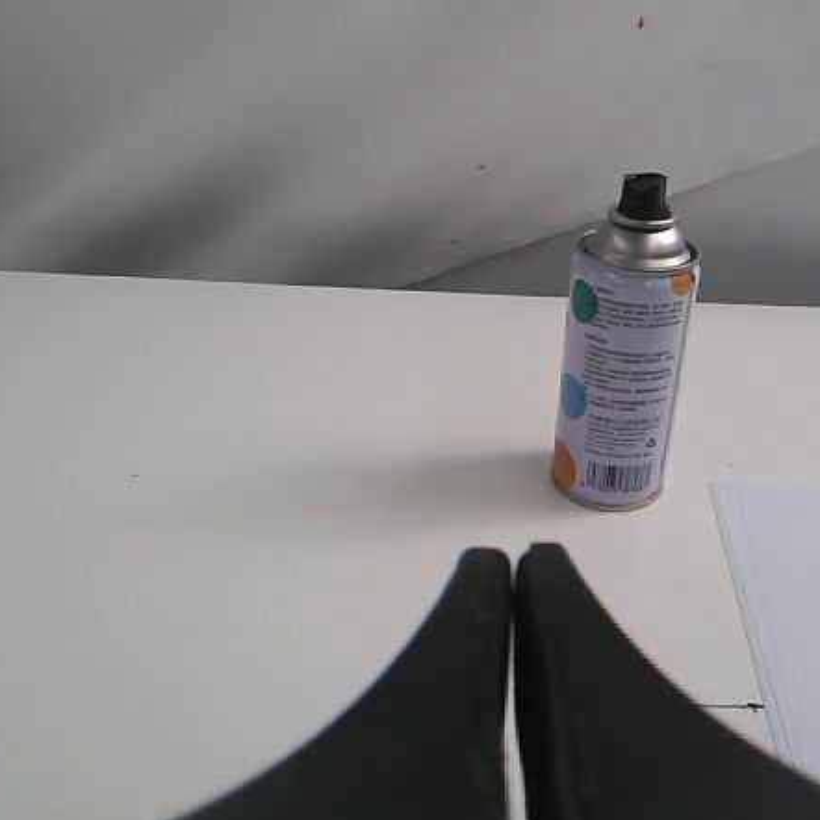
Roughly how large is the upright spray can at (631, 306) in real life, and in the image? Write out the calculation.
Real span ≈ 16.4 cm
Edges: (609, 511), (647, 172)
Span in pixels = sqrt((647 - 609)^2 + (511 - 172)^2) = 341 px
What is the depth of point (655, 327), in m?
0.380
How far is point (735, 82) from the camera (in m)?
0.702
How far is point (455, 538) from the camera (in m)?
0.435
